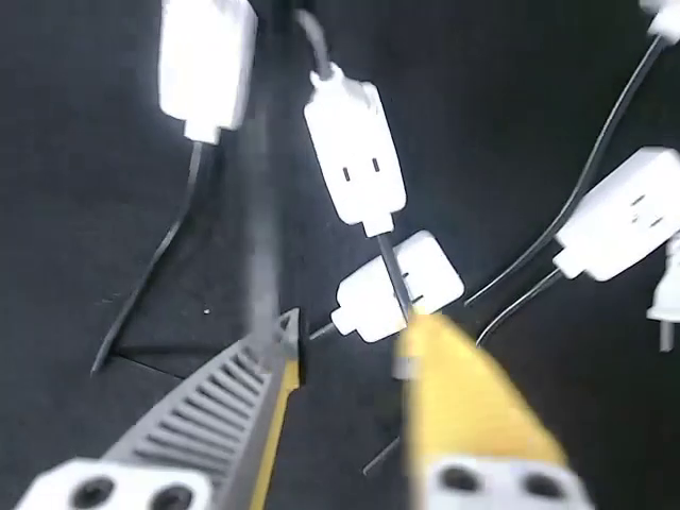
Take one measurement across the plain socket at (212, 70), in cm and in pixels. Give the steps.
Physical size ~ 3.7 cm
Endpoints: (159, 67), (250, 73)
Size in pixels = sqrt((250 - 159)**2 + (73 - 67)**2) = 91 px
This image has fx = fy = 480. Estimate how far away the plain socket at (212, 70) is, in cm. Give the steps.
Distance from the camera = focal length * physical size / size in pixels = 480 * 3.7 / 91 = 19.5 cm
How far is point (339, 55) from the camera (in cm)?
20.2
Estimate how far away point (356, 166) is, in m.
0.188
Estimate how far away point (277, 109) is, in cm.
21.0
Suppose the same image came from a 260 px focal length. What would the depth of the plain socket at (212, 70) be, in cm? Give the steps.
Distance from the camera = focal length * physical size / size in pixels = 260 * 3.7 / 91 = 10.6 cm
